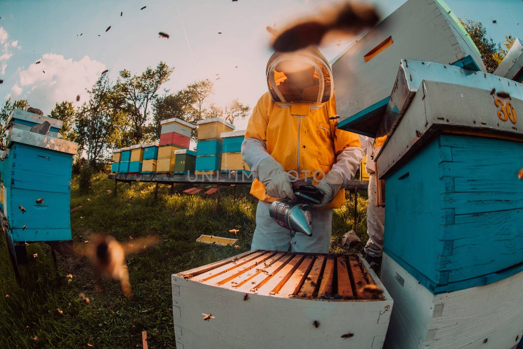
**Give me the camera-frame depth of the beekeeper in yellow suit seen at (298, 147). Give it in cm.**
165.6 centimeters

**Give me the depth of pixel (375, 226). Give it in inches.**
78.7 inches

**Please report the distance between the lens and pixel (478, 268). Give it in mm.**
799 millimeters

